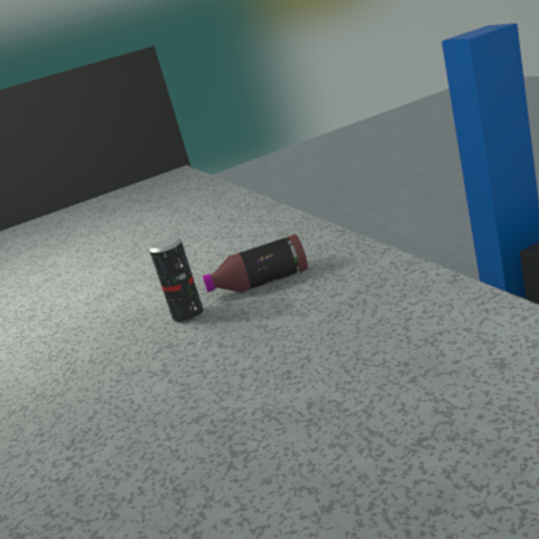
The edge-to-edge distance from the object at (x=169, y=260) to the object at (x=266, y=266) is 1.8 cm.
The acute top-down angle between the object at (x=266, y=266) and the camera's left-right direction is 14 deg.
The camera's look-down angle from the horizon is 22 deg.
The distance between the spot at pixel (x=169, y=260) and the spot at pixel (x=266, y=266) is 16.5 cm.
